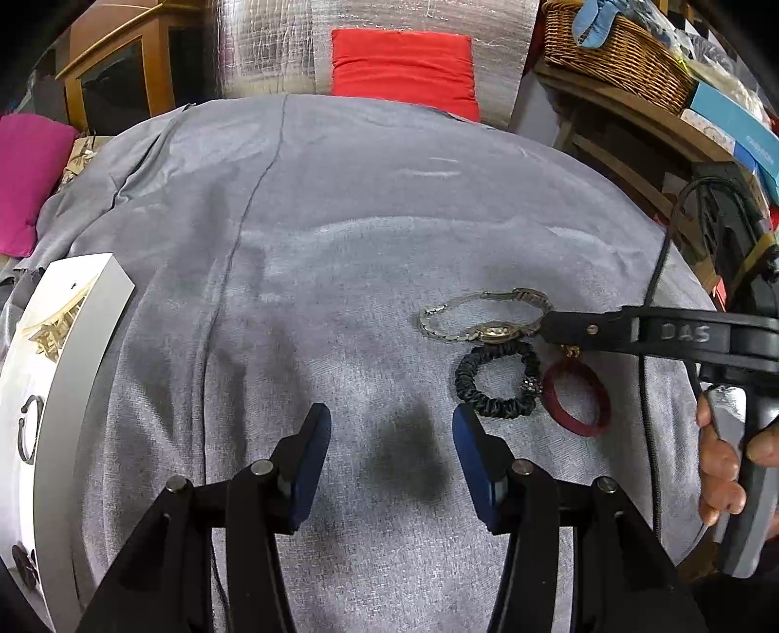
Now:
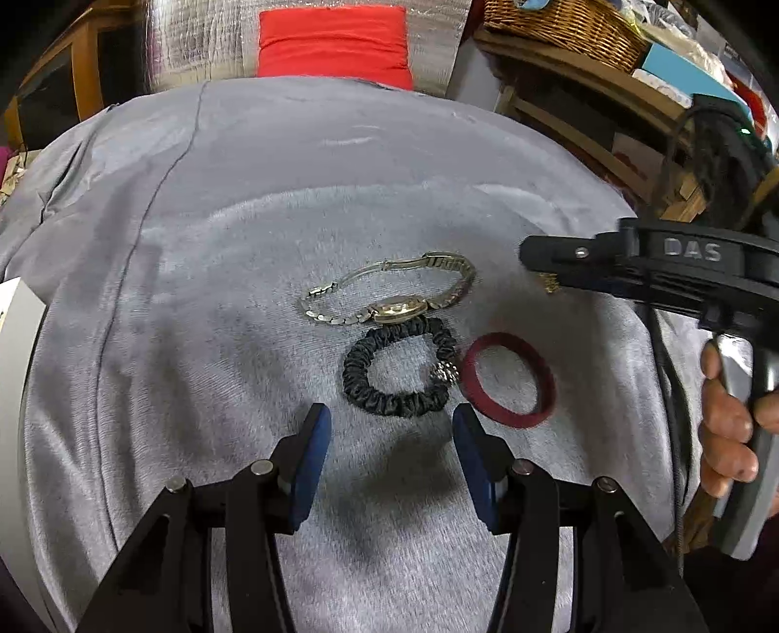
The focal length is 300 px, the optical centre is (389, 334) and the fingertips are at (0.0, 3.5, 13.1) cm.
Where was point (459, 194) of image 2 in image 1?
[535, 235]
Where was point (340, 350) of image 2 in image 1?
[449, 362]
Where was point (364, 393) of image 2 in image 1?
[475, 396]
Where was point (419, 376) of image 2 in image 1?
[511, 387]
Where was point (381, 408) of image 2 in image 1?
[488, 409]
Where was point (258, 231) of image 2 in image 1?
[366, 251]
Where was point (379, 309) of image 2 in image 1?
[484, 331]
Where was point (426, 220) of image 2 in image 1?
[511, 258]
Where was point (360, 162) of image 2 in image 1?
[445, 195]
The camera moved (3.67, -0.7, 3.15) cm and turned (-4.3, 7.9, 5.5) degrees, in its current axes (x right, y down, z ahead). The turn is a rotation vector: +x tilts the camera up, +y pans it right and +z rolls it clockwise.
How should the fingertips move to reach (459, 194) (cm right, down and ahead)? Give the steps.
Same point in image 1: (535, 235)
Lens distortion: too large to triangulate
Depth ≈ 23.1 cm
Right of the camera ≈ 6.1 cm
Down from the camera ≈ -12.0 cm
From the fingertips = (right, down, depth) - fingertips = (6.1, -12.0, 23.1) - (0.0, 3.5, 13.1) = (6.1, -15.5, 10.0) cm
Is that point where the fingertips would close? no
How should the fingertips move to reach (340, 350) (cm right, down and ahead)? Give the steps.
Same point in image 1: (449, 362)
Lens distortion: small
Without the rotation = (449, 362) rotated by (4.3, -7.9, -5.5) degrees = (408, 335)
Parallax in x = 408 - 340 = 68 px
Pixels from centre = 408 - 389 = 19 px
Depth = (focal length · move right - pixels from centre · move ahead) / parallax = (300 · 3.67 - 19 · 3.15) / 68 = (1101 - 59.85) / 68 = 1041.15 / 68 = 15.3 cm
Right of the camera = (x - centre x) · depth / focal length = (340 - 389) · 15.3 / 300 = -2.5 cm
Down from the camera = (y - centre y) · depth / focal length = (350 - 334) · 15.3 / 300 = 0.8 cm
From the fingertips = (right, down, depth) - fingertips = (-2.5, 0.8, 15.3) - (0.0, 3.5, 13.1) = (-2.5, -2.7, 2.2) cm
Is that point where the fingertips would close? no
